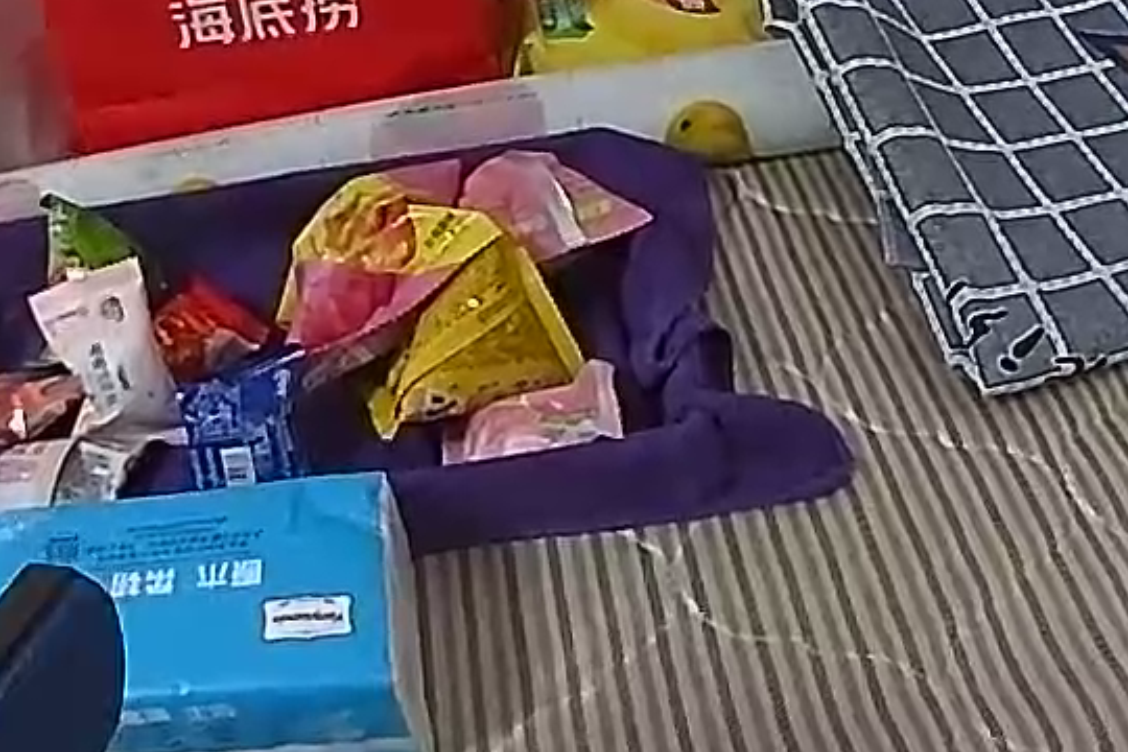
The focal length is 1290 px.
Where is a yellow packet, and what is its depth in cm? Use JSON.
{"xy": [494, 331], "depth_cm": 47.8}
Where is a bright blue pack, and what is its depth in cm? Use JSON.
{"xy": [262, 604], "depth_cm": 35.6}
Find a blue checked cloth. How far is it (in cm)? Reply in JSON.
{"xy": [1005, 151], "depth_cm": 57.3}
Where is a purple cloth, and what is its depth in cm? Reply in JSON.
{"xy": [702, 443], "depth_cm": 44.4}
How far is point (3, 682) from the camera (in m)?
0.089
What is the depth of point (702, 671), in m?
0.401
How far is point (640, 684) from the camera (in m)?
0.399
